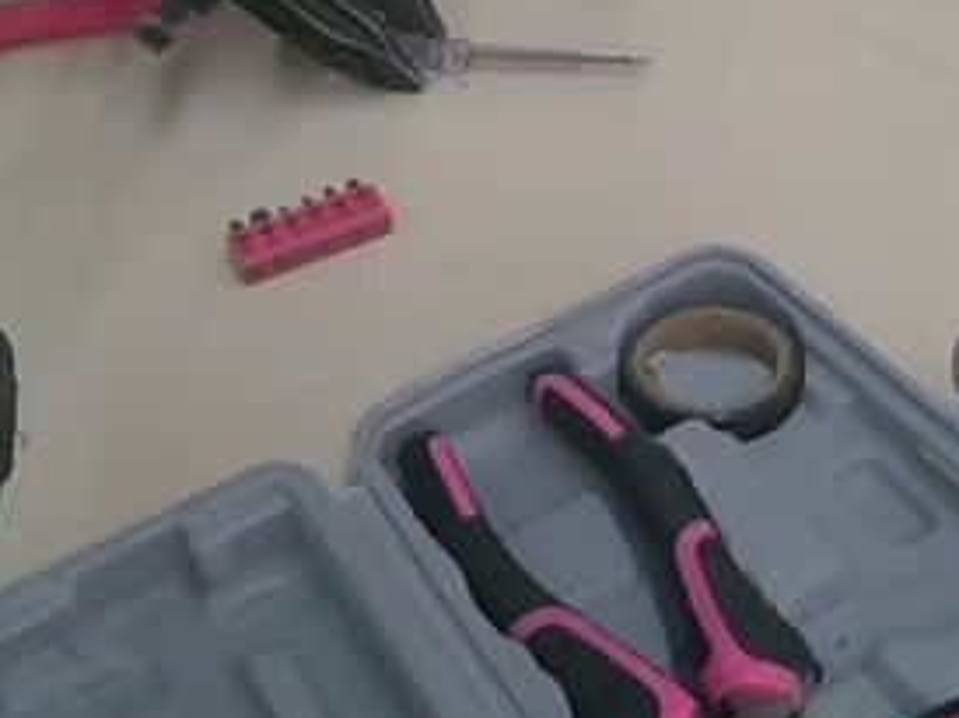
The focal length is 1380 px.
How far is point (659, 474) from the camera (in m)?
0.314
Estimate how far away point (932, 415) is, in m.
0.320
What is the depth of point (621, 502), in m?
0.318
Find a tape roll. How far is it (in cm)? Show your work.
Position in the image: (715, 330)
Edges: (625, 360), (802, 380)
Span in the image = sqrt((802 - 625)**2 + (380 - 360)**2) = 178 px
Physical span ~ 4.3 cm
Distance = focal length * physical span / span in the image = 1380 * 4.3 / 178 = 33.3 cm
